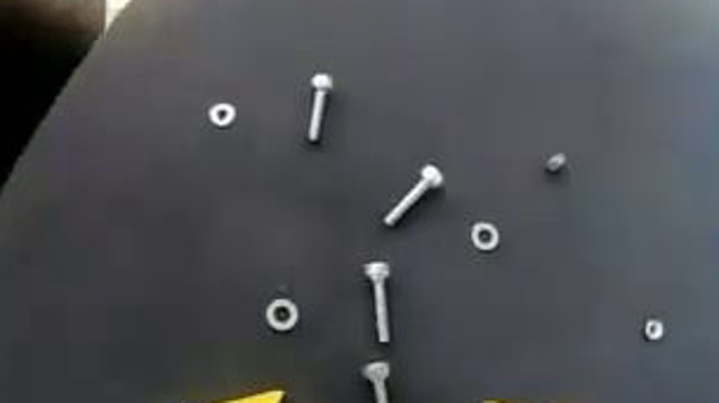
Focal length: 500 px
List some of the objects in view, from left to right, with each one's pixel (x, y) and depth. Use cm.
small metal nut: [281, 314]; 15.1 cm
silver metal screw: [378, 272]; 15.4 cm

